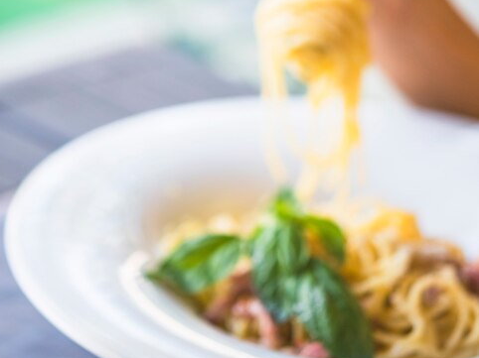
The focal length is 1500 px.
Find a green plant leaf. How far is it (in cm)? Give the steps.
Location: (278, 265)
Edge pixels: (277, 320), (278, 220)
Size in pixels = sqrt((278 - 277)^2 + (320 - 220)^2) = 100 px
True size: about 4.0 cm
Distance from the camera = focal length * true size / size in pixels = 1500 * 4.0 / 100 = 60.0 cm
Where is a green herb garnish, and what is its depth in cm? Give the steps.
Location: (283, 275)
Edge pixels: (186, 241), (367, 320)
Size in pixels = sqrt((367 - 186)^2 + (320 - 241)^2) = 197 px
True size: about 7.9 cm
Distance from the camera = focal length * true size / size in pixels = 1500 * 7.9 / 197 = 60.2 cm
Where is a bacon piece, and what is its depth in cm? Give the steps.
Location: (434, 255)
Edge pixels: (409, 252), (462, 257)
Size in pixels = sqrt((462 - 409)^2 + (257 - 252)^2) = 53 px
True size: about 2.3 cm
Distance from the camera = focal length * true size / size in pixels = 1500 * 2.3 / 53 = 65.1 cm
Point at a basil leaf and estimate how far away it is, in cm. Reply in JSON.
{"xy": [333, 314], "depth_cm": 57.9}
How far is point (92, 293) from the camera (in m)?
0.576
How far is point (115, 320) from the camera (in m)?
0.558
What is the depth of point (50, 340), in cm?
58.9
